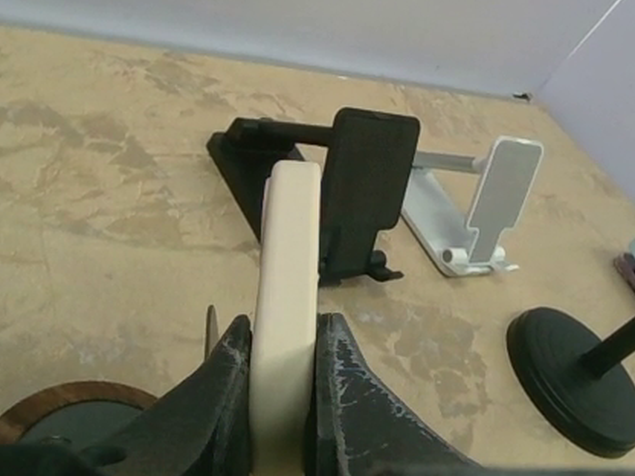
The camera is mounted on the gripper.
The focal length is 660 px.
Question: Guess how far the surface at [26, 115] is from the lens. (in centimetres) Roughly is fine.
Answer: 35 cm

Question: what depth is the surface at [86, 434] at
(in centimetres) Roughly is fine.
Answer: 25 cm

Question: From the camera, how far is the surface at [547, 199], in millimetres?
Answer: 673 mm

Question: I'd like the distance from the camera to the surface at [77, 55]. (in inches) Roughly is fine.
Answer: 16 in

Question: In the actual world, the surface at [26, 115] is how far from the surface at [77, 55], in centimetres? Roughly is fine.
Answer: 8 cm

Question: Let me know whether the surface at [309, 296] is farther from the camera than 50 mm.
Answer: yes

